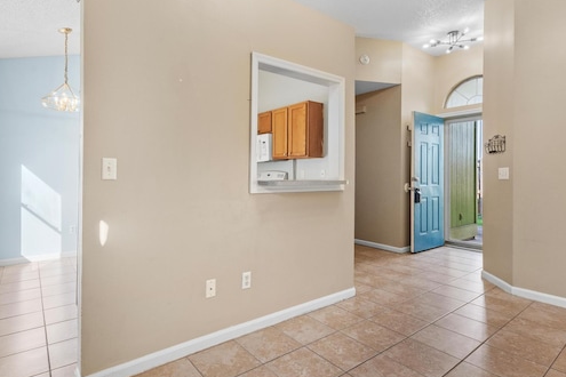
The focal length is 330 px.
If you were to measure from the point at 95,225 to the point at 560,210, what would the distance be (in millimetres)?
3873

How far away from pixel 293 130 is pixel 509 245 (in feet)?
8.58

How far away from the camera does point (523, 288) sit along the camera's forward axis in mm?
3424

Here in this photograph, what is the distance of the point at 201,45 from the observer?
7.19 ft

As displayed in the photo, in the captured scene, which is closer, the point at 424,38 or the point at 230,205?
the point at 230,205

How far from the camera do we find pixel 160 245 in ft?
6.74

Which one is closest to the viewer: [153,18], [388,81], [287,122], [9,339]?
[153,18]

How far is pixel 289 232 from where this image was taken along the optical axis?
2.77 meters

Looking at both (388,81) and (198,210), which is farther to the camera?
(388,81)

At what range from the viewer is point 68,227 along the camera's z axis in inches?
182

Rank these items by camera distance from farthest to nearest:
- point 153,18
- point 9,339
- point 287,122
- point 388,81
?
point 388,81 > point 287,122 > point 9,339 > point 153,18

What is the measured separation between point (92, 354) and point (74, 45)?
151 inches

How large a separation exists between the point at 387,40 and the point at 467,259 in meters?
3.43

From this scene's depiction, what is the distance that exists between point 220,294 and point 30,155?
12.2ft

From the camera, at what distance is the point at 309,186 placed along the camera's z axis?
284 cm

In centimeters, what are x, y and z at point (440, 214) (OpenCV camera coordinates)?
(265, 43, 570)

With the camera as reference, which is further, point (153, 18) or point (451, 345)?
point (451, 345)

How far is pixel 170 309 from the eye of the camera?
212cm

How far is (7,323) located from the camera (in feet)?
8.41

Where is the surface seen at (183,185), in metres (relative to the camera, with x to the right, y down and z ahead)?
(-0.67, -0.02, 2.14)

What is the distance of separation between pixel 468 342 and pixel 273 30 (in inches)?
109

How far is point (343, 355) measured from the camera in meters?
2.24

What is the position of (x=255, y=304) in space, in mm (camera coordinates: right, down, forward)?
(-221, 904, 2568)
